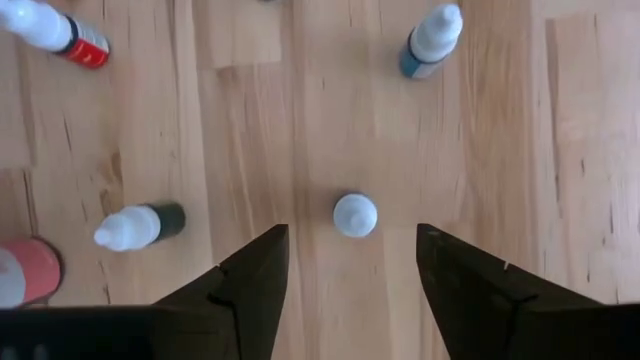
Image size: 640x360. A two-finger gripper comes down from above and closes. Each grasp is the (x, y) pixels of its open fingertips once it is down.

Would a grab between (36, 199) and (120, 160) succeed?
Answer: No

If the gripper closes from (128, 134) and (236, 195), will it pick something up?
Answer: No

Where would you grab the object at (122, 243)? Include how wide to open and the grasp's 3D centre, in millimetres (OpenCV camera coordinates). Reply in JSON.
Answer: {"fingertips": [[99, 197], [209, 252]], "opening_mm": 57, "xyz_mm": [-78, 20, 147]}

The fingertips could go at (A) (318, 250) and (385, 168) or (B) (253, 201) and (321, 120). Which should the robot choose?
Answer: A

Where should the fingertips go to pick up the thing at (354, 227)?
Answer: [[313, 228], [390, 190]]

